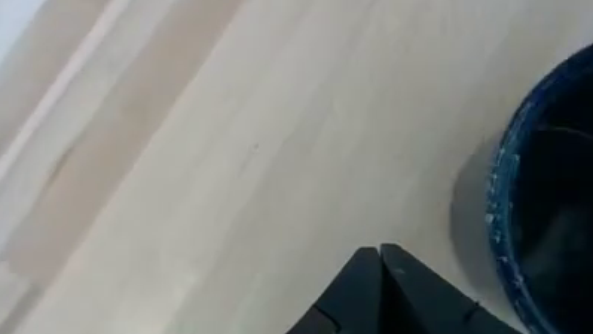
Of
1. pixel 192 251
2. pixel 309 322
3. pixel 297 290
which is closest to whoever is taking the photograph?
pixel 309 322

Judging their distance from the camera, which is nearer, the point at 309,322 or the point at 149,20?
the point at 309,322

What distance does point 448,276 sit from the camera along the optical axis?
0.696 feet

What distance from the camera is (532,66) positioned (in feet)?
0.729

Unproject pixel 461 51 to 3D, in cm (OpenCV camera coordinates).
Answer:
(7.8, -5.5, 22.6)

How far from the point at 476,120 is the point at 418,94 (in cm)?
3.0

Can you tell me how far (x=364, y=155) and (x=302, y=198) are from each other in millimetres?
35

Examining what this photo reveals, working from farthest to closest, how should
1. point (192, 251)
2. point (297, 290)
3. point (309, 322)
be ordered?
point (192, 251) → point (297, 290) → point (309, 322)

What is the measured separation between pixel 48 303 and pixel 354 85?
30.1cm

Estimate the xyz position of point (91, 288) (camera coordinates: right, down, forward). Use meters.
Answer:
(-0.158, 0.094, 0.375)

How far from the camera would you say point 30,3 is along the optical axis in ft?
1.357

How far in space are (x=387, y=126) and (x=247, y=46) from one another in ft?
0.662

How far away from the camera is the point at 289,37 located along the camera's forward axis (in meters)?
0.390

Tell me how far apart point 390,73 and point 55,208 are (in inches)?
11.51

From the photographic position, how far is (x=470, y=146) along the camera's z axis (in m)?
0.220

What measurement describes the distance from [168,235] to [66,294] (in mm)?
92

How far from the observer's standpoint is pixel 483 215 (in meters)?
0.214

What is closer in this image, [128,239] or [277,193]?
[277,193]

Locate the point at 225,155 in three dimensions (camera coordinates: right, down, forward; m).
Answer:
(-0.055, -0.009, 0.381)

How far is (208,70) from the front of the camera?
39.2cm

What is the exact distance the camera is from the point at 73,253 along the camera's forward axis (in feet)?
1.246

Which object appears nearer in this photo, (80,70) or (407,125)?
(407,125)

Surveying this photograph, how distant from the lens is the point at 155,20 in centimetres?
40.2
